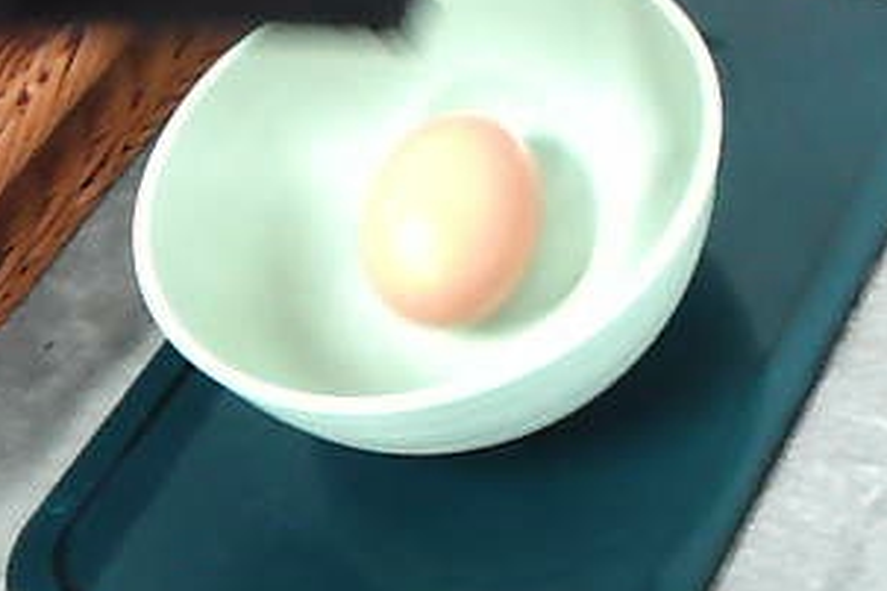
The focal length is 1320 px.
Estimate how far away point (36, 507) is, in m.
0.346
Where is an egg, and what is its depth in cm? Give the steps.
Position in the image: (450, 207)
Edge pixels: (452, 116), (452, 324)
Size in pixels = 324 - 116 = 208 px
True size ≈ 5.2 cm
Distance = focal length · true size / size in pixels = 1320 · 5.2 / 208 = 33.0 cm
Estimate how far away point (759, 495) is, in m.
0.303
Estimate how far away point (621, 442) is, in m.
0.314
